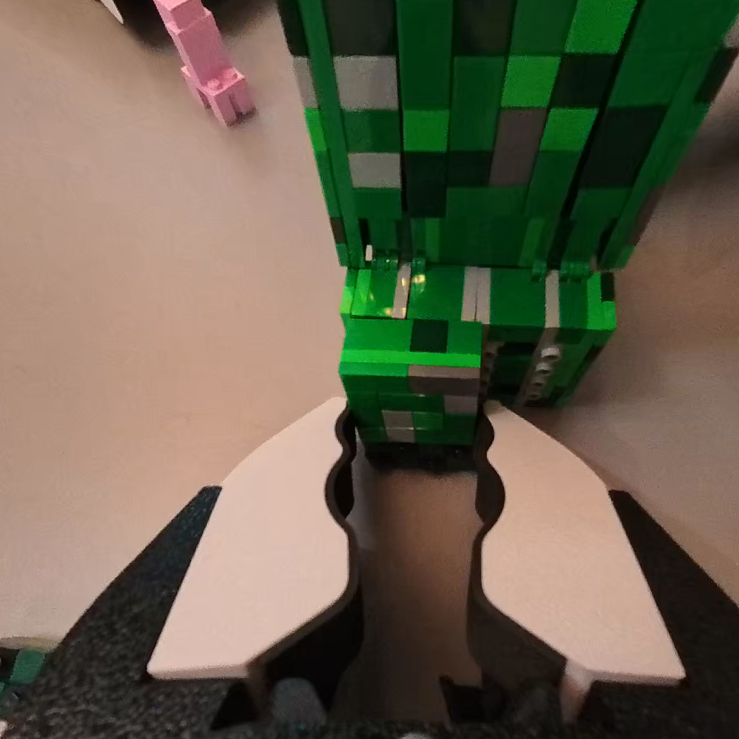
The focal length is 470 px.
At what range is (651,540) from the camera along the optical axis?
0.07 metres

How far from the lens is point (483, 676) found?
0.12 meters

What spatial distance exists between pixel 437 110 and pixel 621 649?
0.09m

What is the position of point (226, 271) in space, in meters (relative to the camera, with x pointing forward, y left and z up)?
(0.192, 0.052, 0.034)

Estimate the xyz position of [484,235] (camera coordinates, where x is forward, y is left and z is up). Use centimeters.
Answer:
(10.7, -2.7, 2.8)

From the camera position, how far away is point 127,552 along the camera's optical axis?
0.478 ft

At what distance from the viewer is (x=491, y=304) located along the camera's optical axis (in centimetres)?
11.2

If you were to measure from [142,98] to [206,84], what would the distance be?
4.3 cm

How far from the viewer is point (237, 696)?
0.189 ft

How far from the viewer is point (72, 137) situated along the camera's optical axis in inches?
9.28

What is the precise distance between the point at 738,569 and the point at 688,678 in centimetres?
9.4

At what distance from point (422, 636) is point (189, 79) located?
23.6cm

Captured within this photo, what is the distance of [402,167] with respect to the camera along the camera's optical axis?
0.10 meters

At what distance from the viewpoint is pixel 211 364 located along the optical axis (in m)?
0.17

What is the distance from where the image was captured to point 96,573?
0.472ft

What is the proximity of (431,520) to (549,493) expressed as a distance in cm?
5.7

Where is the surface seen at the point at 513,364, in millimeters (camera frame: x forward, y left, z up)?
(125, -40, 0)
